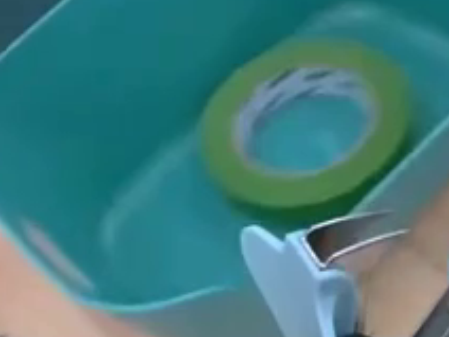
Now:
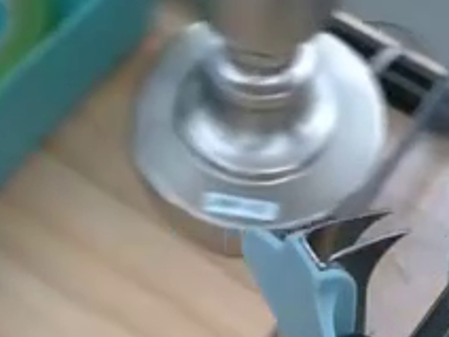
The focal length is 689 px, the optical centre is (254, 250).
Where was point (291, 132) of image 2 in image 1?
out of view
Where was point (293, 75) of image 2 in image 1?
out of view
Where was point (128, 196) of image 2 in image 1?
out of view
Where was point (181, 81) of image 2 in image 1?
out of view
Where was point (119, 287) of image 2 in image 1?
out of view
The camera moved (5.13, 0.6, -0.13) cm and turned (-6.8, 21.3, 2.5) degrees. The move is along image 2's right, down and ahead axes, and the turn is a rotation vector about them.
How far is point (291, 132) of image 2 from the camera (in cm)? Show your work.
Match in image 1: out of view, so can't triangulate
Estimated depth ≈ 32.0 cm
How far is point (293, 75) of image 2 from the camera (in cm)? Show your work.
Match in image 1: out of view, so can't triangulate
Estimated depth ≈ 29.0 cm
